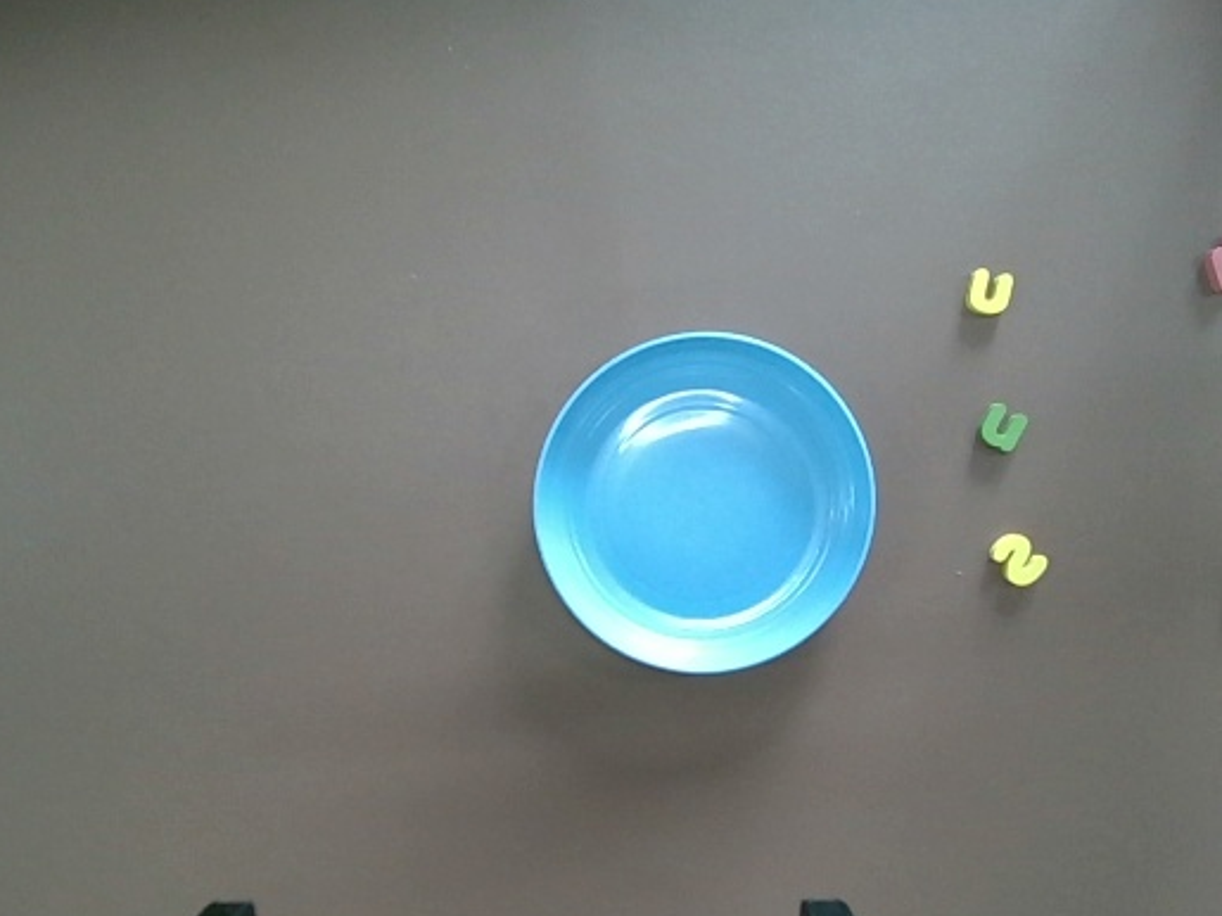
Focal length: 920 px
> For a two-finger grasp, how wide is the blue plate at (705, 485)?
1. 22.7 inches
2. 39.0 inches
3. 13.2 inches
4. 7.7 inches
4. 7.7 inches
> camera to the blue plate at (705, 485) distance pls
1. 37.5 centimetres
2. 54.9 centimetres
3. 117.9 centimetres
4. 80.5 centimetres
2. 54.9 centimetres
